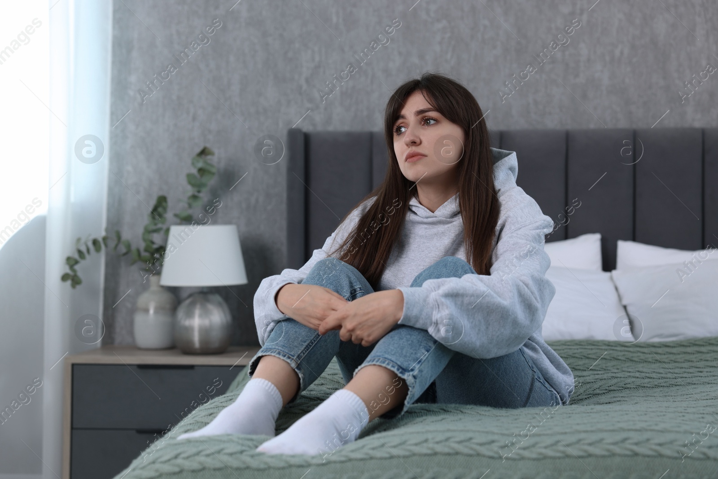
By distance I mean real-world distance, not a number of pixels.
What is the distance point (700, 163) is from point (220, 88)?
1.91 meters

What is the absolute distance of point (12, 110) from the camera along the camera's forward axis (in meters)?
2.08

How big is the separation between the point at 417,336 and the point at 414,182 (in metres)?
0.59

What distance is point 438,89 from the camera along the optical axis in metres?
1.39

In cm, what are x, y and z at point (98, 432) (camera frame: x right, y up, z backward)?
(-91, -67, -213)

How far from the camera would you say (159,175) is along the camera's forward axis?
8.54ft

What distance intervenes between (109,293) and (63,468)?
0.74 metres

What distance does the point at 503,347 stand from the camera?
3.40ft

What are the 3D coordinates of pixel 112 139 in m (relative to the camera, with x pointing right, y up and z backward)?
(-1.05, 0.42, -2.60)

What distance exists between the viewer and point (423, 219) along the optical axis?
140 centimetres

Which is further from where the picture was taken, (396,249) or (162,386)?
(162,386)

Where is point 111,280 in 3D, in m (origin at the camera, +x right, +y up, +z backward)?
(-1.06, -0.17, -2.60)

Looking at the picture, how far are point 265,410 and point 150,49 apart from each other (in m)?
2.11

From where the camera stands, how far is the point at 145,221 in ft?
8.55

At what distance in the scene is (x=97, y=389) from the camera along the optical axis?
2.16 metres

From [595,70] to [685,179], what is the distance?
0.56m

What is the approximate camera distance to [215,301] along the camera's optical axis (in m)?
2.28

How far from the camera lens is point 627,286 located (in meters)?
1.99

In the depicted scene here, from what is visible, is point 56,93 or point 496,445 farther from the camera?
point 56,93

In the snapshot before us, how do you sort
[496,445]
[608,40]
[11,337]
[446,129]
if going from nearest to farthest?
[496,445] → [446,129] → [11,337] → [608,40]

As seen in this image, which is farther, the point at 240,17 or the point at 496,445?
the point at 240,17

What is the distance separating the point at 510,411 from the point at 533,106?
1.73 metres

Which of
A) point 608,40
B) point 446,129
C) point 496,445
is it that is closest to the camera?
point 496,445
